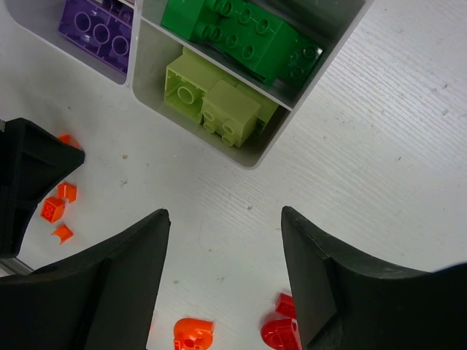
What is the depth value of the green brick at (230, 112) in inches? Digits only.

6.9

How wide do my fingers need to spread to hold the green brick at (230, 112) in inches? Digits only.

1.6

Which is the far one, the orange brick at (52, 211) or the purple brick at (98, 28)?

orange brick

